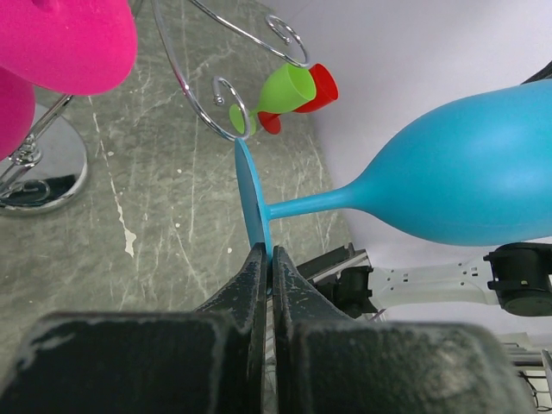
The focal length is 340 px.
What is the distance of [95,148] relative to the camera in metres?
0.467

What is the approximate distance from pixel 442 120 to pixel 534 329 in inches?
31.48

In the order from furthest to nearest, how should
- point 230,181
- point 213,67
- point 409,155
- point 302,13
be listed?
point 302,13 → point 213,67 → point 230,181 → point 409,155

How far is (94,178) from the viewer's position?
17.84 inches

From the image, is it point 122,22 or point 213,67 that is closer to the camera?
point 122,22

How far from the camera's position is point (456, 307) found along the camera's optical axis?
82.1 centimetres

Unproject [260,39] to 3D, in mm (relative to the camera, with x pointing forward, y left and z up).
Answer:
(875, 37, 443)

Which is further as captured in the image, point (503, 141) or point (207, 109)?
point (207, 109)

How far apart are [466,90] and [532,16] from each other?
0.163 meters

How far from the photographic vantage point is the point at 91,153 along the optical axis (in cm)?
46.1

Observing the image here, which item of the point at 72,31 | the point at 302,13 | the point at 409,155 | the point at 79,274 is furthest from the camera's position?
the point at 302,13

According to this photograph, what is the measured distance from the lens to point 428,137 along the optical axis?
167mm

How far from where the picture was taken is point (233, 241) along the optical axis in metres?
0.603

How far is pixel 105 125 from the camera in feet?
1.602

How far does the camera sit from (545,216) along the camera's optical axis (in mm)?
150

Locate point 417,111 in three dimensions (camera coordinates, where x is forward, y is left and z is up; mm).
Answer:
(808, -344, 235)

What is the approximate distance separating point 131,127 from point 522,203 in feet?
1.680

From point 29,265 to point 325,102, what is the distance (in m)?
0.575

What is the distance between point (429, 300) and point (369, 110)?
52.6cm

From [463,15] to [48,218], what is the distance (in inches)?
34.30

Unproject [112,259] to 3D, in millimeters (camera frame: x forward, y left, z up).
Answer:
(441, 214, -66)

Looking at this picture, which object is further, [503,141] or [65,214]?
[65,214]

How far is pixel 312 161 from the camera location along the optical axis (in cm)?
88.4
